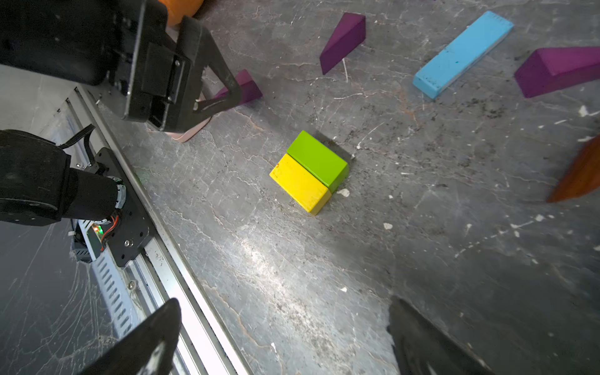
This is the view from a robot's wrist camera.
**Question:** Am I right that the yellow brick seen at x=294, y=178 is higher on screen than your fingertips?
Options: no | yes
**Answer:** yes

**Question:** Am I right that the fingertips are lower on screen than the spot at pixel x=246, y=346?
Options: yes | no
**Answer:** no

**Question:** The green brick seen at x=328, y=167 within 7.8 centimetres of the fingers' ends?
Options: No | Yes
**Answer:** No

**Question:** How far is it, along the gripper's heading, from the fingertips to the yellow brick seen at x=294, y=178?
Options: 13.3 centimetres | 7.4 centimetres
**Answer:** 13.3 centimetres

